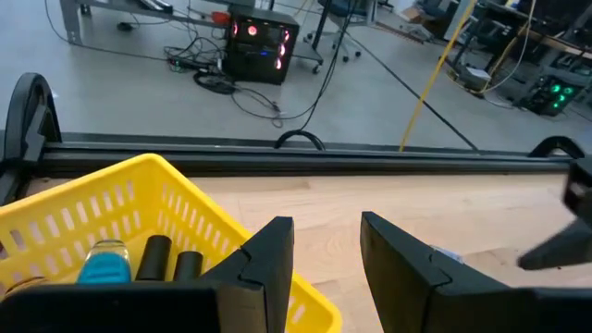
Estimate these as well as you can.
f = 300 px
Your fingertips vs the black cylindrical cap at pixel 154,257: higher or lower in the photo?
higher
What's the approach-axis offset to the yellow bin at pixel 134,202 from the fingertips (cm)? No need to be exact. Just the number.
7
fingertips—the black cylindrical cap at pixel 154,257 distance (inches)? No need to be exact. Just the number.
5
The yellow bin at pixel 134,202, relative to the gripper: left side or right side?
left
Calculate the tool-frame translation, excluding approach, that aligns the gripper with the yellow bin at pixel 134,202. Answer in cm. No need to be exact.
left by 11 / down by 3
